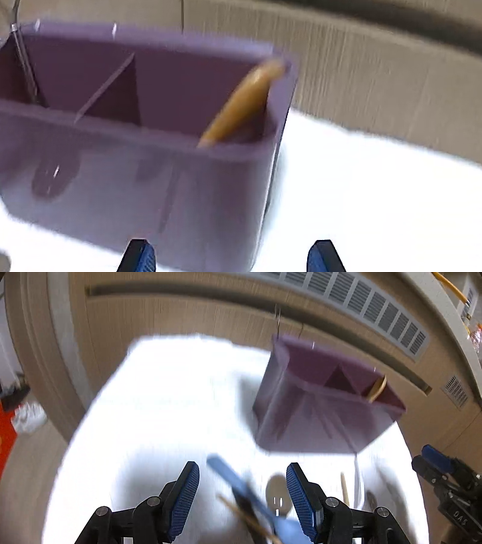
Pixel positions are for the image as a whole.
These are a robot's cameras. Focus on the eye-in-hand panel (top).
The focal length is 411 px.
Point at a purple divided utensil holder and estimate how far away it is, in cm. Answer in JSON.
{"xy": [126, 157], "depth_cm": 17.7}
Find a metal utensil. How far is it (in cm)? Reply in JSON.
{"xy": [20, 50], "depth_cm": 24.2}
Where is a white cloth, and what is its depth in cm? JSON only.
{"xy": [365, 223], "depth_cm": 26.1}
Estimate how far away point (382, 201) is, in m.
0.275
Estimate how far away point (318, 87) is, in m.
0.324
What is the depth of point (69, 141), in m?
0.182
